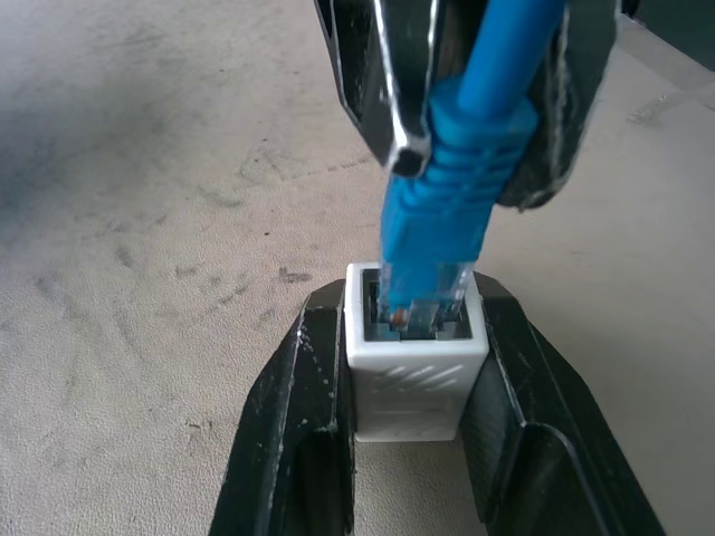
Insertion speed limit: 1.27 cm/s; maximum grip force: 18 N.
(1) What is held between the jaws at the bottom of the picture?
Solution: A white cable coupler
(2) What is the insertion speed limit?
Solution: The insertion speed limit is 1.27 cm/s.
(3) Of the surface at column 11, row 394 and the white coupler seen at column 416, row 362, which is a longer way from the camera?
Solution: The surface at column 11, row 394.
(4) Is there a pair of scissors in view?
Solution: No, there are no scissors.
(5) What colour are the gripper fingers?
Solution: The gripper fingers are black.
